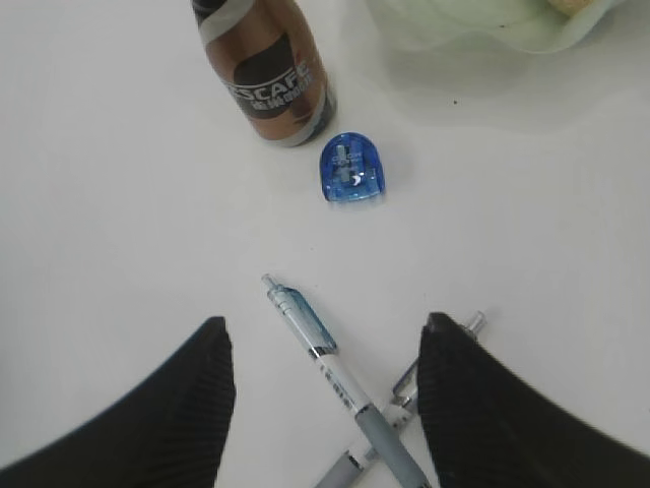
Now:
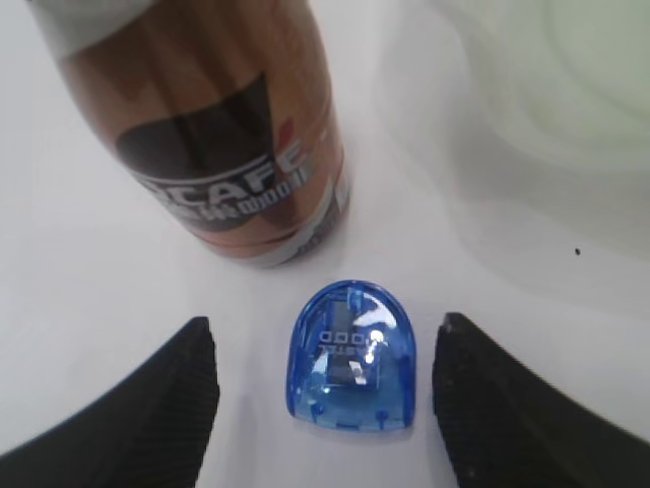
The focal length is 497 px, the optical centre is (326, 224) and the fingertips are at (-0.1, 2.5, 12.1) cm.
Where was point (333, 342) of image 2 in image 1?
[340, 163]
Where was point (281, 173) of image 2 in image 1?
[299, 77]
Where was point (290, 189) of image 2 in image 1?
[305, 86]
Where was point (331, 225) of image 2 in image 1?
[329, 116]
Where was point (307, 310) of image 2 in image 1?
[324, 153]
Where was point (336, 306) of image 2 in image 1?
[338, 147]
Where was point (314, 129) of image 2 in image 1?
[309, 56]
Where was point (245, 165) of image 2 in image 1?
[284, 73]
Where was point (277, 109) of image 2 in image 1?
[293, 46]
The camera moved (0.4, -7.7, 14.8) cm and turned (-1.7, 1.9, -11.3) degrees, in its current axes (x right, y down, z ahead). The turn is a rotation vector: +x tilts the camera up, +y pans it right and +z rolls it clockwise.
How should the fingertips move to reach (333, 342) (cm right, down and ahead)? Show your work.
In image 1: (340, 163)
Lens distortion: small
With the camera's turn undone = (340, 163) rotated by (1.7, -1.9, 11.3) degrees = (337, 150)
Disparity in y = 150 - 342 = -192 px
Pixels from centre = 150 - 224 = -74 px
Depth = (focal length × move down - pixels from centre × move ahead) / disparity = (497 × (-7.7) - (-74) × 14.8) / (-192) = (-3826.9 - (-1095.2)) / (-192) = -2731.7 / (-192) = 14.2 cm
Right of the camera = (x - centre x) × depth / focal length = (333 - 326) × 14.2 / 497 = 0.2 cm
Down from the camera = (y - centre y) × depth / focal length = (342 - 224) × 14.2 / 497 = 3.4 cm
Offset = (right, down, depth) - fingertips = (0.2, 3.4, 14.2) - (-0.1, 2.5, 12.1) = (0.3, 0.9, 2.1) cm
Between the fingers? no
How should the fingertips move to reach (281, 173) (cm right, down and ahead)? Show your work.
In image 1: (299, 77)
Lens distortion: small
With the camera's turn undone = (299, 77) rotated by (1.7, -1.9, 11.3) degrees = (313, 57)
Disparity in y = 57 - 173 = -116 px
Pixels from centre = 57 - 224 = -167 px
Depth = (focal length × move down - pixels from centre × move ahead) / disparity = (497 × (-7.7) - (-167) × 14.8) / (-116) = (-3826.9 - (-2471.6)) / (-116) = -1355.3 / (-116) = 11.7 cm
Right of the camera = (x - centre x) × depth / focal length = (281 - 326) × 11.7 / 497 = -1.1 cm
Down from the camera = (y - centre y) × depth / focal length = (173 - 224) × 11.7 / 497 = -1.2 cm
Offset = (right, down, depth) - fingertips = (-1.1, -1.2, 11.7) - (-0.1, 2.5, 12.1) = (-1.0, -3.7, -0.4) cm
Between the fingers? no
